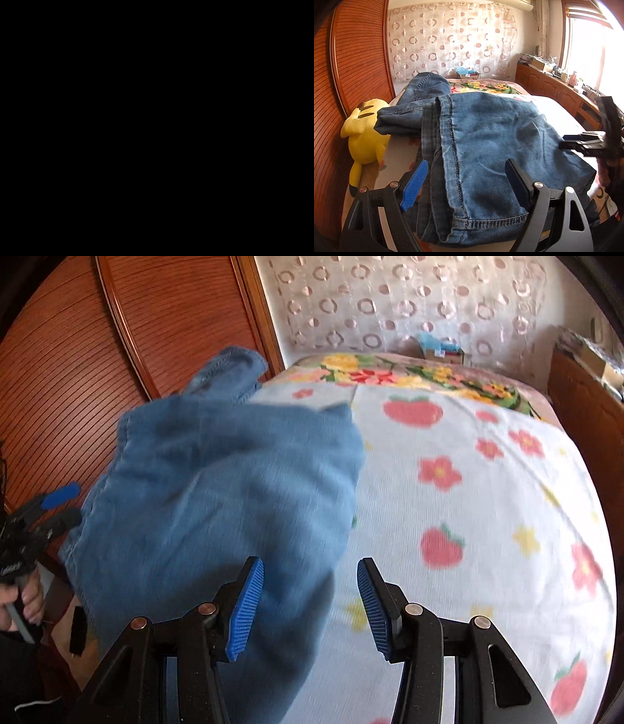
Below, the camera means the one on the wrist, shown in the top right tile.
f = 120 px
[request] For this image, determine the depth of the yellow plush toy near 364,136. Report lengths in cm. Reply in plain English.
[reply] The yellow plush toy near 364,136 lies at roughly 33.4 centimeters from the camera.
[request] Depth reading at the spot at pixel 554,49 (cm)? Reply in plain English.
[reply] Seen from the camera, the spot at pixel 554,49 lies at a depth of 131.0 centimeters.
[request] Estimate the distance that separates the spot at pixel 480,59 and the yellow plush toy near 364,136. Report lengths in cm. Reply in plain English.
[reply] The distance from the spot at pixel 480,59 to the yellow plush toy near 364,136 is 210.6 centimeters.
